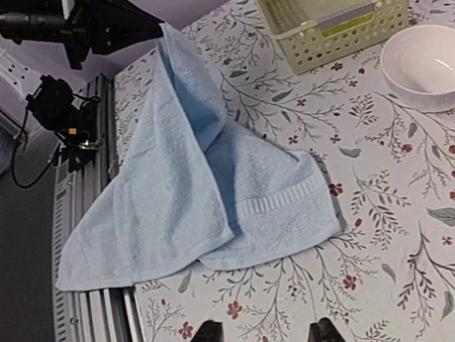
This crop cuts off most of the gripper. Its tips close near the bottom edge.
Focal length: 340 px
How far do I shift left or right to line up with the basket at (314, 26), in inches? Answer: 2.6 inches right.
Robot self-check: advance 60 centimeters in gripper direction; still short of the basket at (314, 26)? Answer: No.
